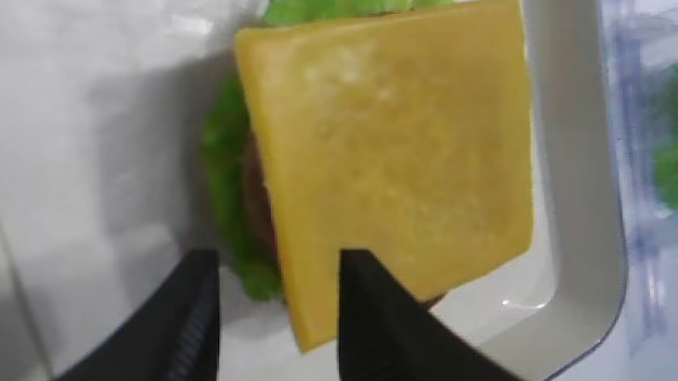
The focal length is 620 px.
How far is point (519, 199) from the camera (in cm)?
19.2
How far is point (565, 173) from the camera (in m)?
0.26
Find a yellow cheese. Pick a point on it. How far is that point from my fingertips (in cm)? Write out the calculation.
Where the fingertips would meet: at (281, 294), depth: about 12.1 cm
Yellow cheese: at (391, 120), depth: about 16.6 cm
Forward = object depth - fingertip depth = 16.6 - 12.1 = 4.5 cm
Right of the fingertips: about 3.0 cm
Down from the fingertips: about -3.6 cm
Straight-line distance = sqrt(forward^2 + right^2 + down^2) = sqrt(4.5^2 + 3.0^2 + (-3.6)^2) = 6.5 cm
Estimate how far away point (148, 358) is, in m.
0.08
